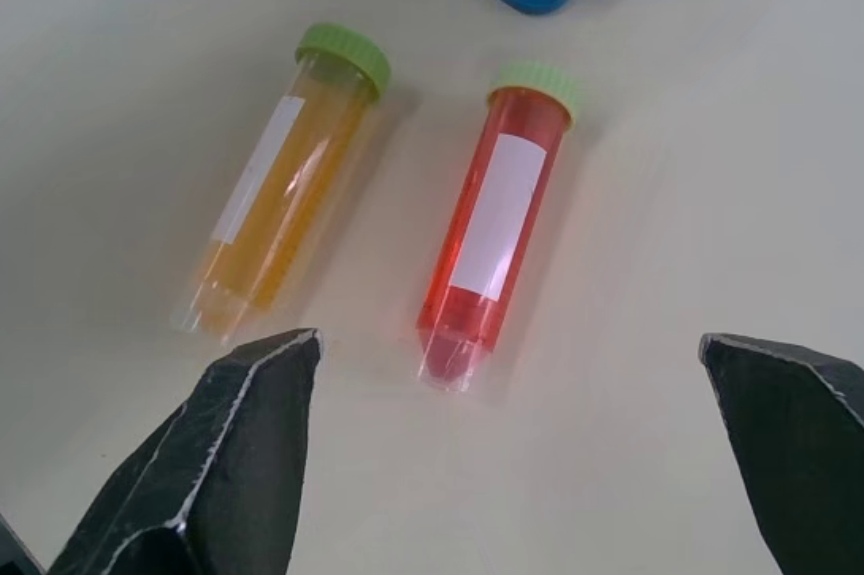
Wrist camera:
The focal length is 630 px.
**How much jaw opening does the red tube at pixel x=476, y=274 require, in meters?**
0.026 m.

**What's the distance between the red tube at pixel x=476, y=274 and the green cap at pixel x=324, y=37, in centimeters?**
10.3 cm.

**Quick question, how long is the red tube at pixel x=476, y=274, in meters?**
0.109 m.

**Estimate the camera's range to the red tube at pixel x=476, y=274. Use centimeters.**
20.8 cm.

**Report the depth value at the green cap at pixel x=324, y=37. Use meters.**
0.224 m.

